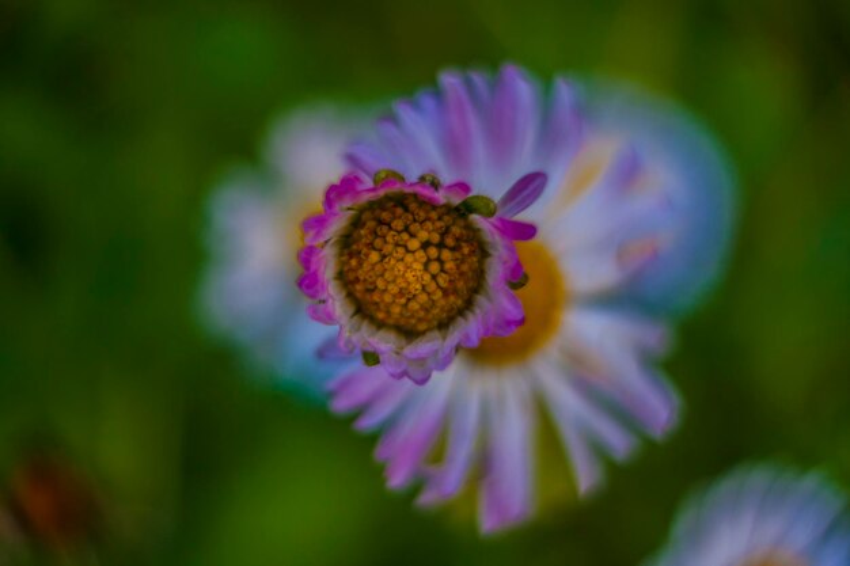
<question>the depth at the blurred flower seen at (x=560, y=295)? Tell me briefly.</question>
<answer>Estimated at 0.100 m.</answer>
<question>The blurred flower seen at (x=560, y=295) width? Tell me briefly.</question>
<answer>Somewhere near 0.022 m.</answer>
